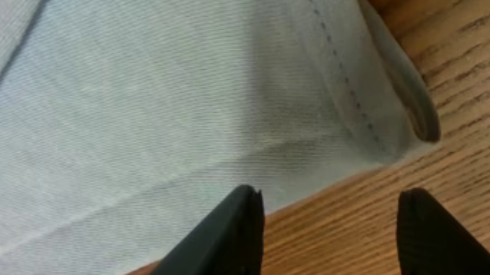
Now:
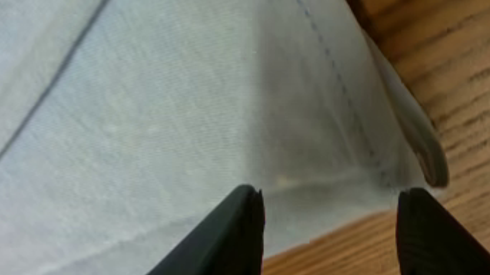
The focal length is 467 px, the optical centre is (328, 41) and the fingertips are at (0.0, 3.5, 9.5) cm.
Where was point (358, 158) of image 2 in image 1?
[345, 113]
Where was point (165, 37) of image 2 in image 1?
out of view
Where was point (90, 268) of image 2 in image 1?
[74, 234]
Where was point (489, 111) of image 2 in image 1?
[482, 64]
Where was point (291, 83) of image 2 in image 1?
[273, 33]
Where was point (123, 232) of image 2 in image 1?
[106, 198]
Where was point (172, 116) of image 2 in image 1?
[150, 73]
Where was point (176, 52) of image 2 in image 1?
[151, 3]
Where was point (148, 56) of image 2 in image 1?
[121, 9]
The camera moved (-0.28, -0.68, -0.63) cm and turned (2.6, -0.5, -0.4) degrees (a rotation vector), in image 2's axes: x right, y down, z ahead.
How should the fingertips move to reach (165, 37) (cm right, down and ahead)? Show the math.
Match in image 1: out of view, so can't triangulate
Depth ≈ 11.9 cm
Right of the camera = (x − centre x) × depth ÷ focal length = (165 − 328) × 11.9 ÷ 467 = -4.2 cm
Down from the camera = (y − centre y) × depth ÷ focal length = (37 − 41) × 11.9 ÷ 467 = -0.1 cm
From the fingertips = (right, down, depth) − fingertips = (-4.2, -0.1, 11.9) − (0.0, 3.5, 9.5) = (-4.2, -3.6, 2.4) cm
Between the fingers? no
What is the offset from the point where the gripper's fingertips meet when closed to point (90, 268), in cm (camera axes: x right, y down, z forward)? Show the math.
Match in image 1: (74, 234)
Lens distortion: small
Without the rotation = (74, 234) rotated by (-2.6, 0.5, 0.4) degrees = (73, 256)
Disparity in x = 73 − 90 = -17 px
Pixels from centre = 73 − 328 = -255 px
Depth = (focal length × move right − pixels from centre × move ahead) ÷ disparity = (467 × (-0.28) − (-255) × (-0.63)) ÷ (-17) = (-130.76 − 160.65) ÷ (-17) = -291.41 ÷ (-17) = 17.1 cm
Right of the camera ≈ -8.8 cm
Down from the camera ≈ 8.5 cm
From the fingertips = (right, down, depth) − fingertips = (-8.8, 8.5, 17.1) − (0.0, 3.5, 9.5) = (-8.8, 5.0, 7.6) cm
Between the fingers? no
